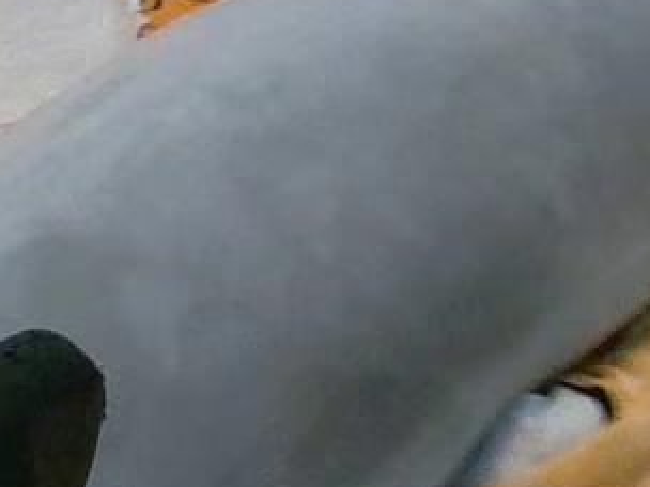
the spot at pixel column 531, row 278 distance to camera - 22.5 cm
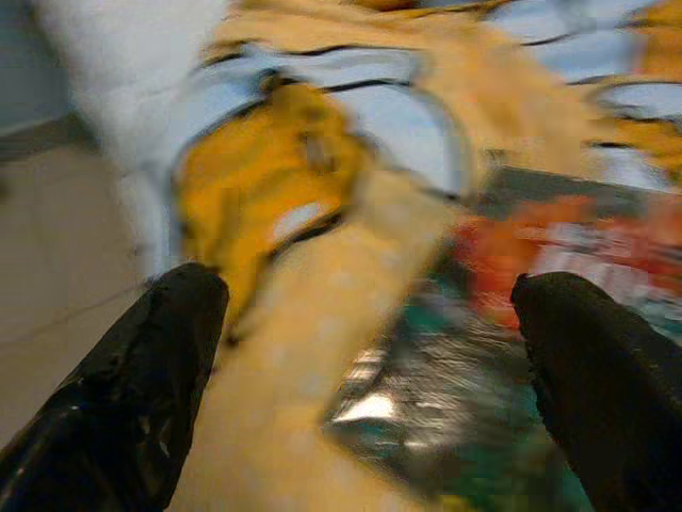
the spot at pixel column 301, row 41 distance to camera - 31.7 cm
